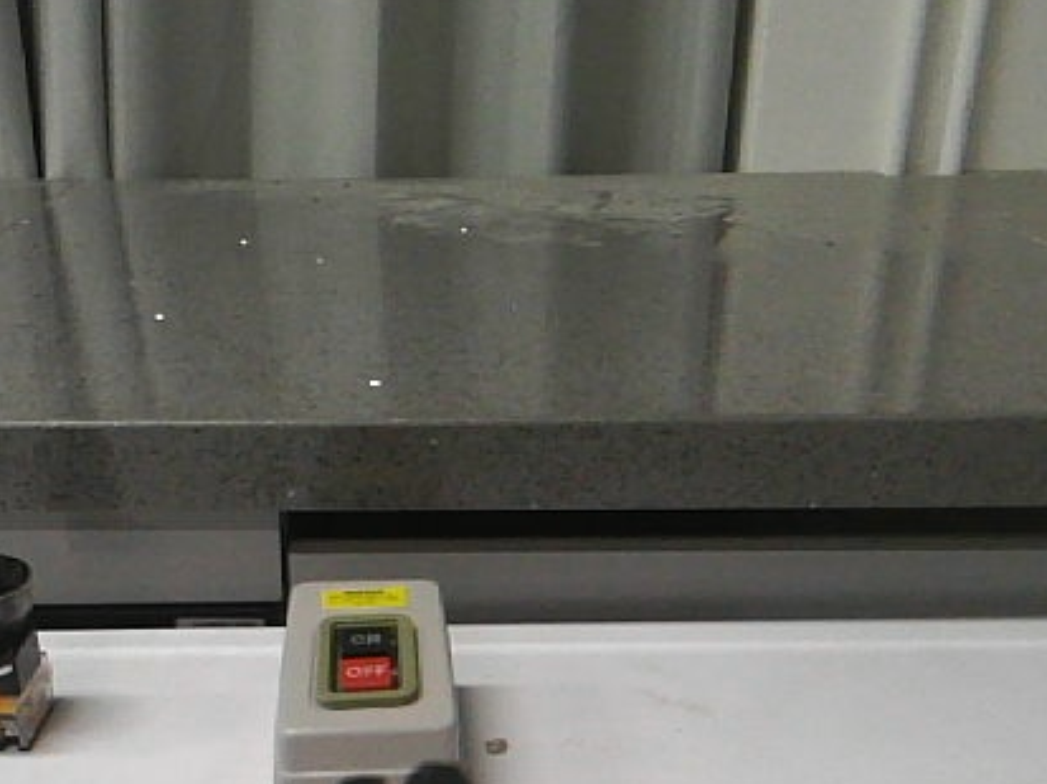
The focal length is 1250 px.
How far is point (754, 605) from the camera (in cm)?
54.2
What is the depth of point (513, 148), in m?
1.12
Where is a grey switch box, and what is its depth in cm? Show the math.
Position in the image: (366, 676)
Edges: (277, 719), (457, 719)
Apparent size = 457 − 277 = 180 px
True size ≈ 5.6 cm
Depth = focal length × true size ÷ apparent size = 1250 × 5.6 ÷ 180 = 38.9 cm
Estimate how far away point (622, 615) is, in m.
0.55
